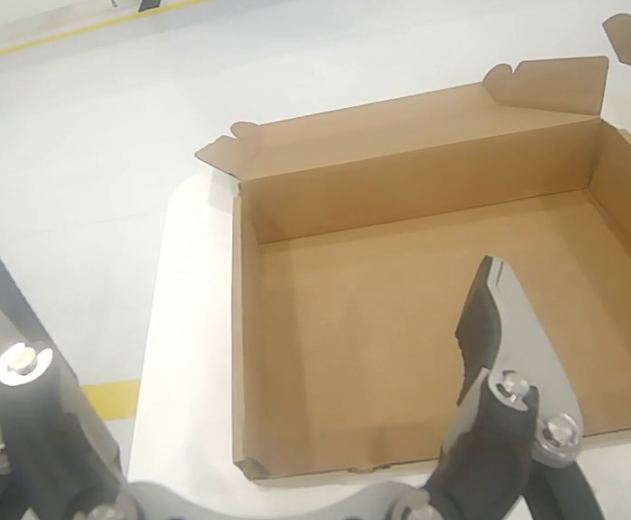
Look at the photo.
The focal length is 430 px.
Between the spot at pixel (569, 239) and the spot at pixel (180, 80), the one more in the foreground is the spot at pixel (569, 239).
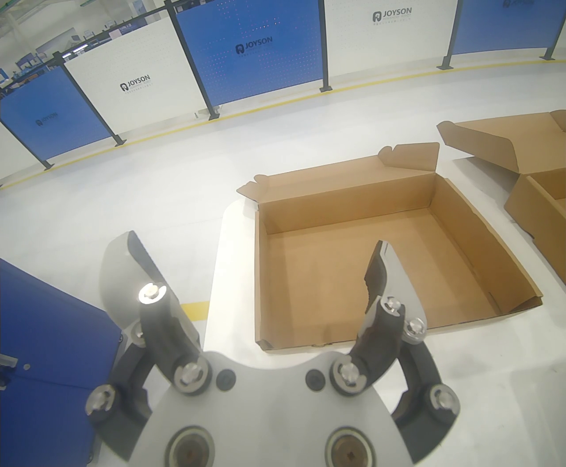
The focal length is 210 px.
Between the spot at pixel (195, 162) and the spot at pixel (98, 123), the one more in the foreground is the spot at pixel (195, 162).
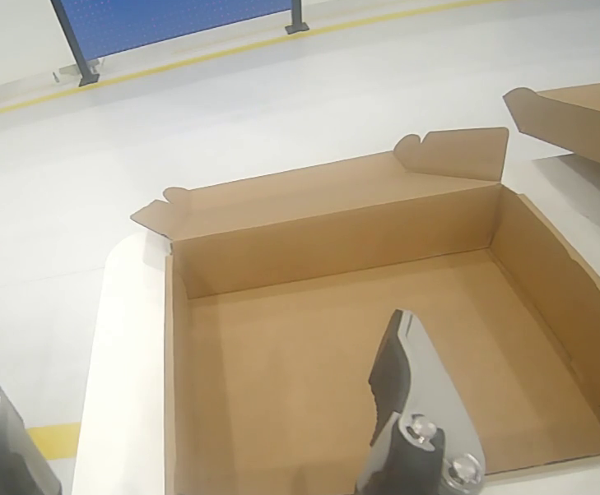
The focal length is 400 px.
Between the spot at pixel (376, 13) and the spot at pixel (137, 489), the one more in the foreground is the spot at pixel (137, 489).
